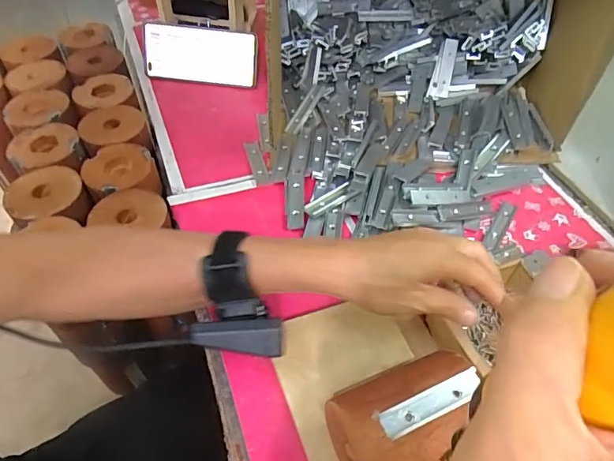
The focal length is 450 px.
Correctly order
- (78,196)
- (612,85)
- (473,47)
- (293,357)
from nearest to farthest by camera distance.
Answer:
(293,357)
(78,196)
(473,47)
(612,85)

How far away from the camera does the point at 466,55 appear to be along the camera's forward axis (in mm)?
626

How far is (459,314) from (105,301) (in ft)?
0.856

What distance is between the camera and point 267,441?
351mm

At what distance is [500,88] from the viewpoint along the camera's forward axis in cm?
63.4

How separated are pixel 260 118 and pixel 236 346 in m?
0.367

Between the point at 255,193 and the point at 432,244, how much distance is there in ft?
0.871

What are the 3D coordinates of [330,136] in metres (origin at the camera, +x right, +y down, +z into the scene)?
(0.029, -0.119, 0.564)

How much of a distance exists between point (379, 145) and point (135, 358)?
425 millimetres

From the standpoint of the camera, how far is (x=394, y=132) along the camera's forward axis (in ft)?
1.948

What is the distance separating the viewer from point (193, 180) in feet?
1.777

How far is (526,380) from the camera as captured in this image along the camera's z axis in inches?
4.79

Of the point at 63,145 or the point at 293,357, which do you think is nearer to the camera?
the point at 293,357

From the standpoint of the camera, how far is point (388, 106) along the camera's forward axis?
67.7cm

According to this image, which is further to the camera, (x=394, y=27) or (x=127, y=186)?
(x=394, y=27)

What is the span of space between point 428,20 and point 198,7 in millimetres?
345

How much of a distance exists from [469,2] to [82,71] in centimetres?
57.0

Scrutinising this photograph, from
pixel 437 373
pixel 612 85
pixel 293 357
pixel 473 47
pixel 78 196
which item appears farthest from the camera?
pixel 612 85

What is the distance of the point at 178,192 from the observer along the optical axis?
1.729ft

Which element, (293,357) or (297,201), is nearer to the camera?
(293,357)

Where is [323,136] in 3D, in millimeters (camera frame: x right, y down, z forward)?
(21, -118, 568)

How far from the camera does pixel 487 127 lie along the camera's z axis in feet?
1.910

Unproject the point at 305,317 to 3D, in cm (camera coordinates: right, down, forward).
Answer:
(-0.1, 8.1, 41.8)
